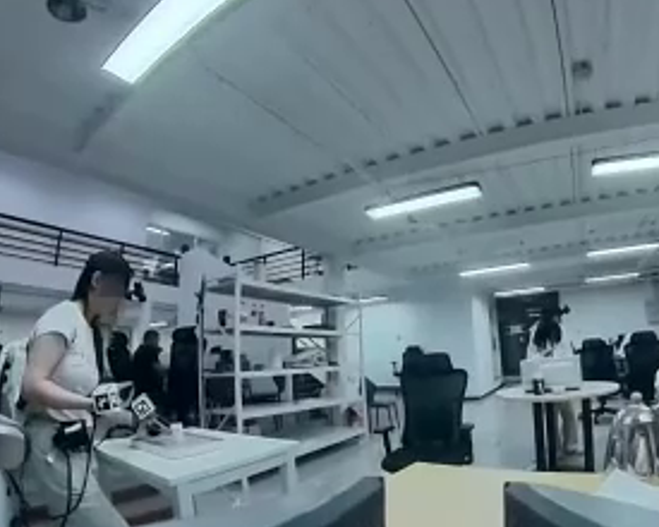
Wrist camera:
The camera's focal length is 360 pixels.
How far from the camera would you say point (552, 228) is? No need to be exact.
~4.2 m
How far from the camera would you say point (641, 104) is? No need to be exact.
~1.9 m
How far from the camera would you say point (516, 108) is? No need to be exact.
~2.4 m
